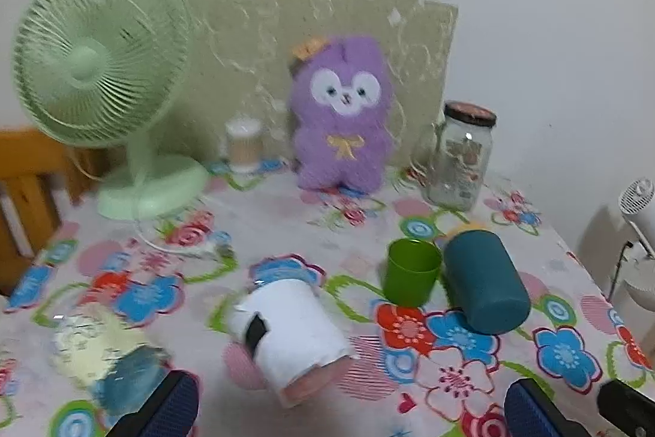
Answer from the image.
- Moving sideways at a steady speed, the green desk fan would exit the picture slowest by heading which way, right or left?
- right
- Which wording, farther from or closer to, turns 'the green desk fan is ___ the lens than the purple plush toy' into a correct statement?
- closer to
- For the green desk fan to come late in a sideways sweep across the picture, which side should the sweep start on, right or left?
- right
